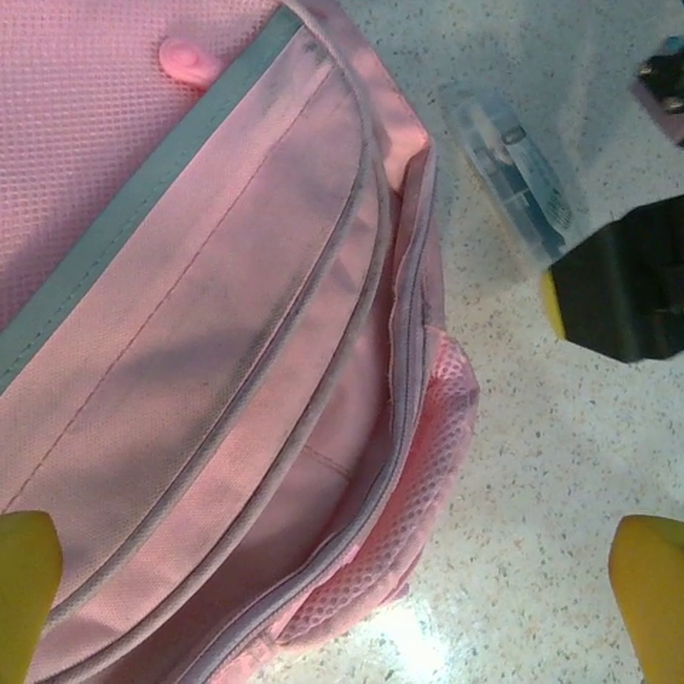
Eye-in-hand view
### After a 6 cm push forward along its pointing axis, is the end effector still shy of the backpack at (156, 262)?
yes

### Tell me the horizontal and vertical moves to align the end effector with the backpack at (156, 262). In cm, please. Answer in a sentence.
The sideways and vertical offset from the gripper's axis to the backpack at (156, 262) is 4.8 cm to the left and 2.3 cm up.

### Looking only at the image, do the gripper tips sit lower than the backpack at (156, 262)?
Yes.

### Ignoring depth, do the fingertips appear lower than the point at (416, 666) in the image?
No.

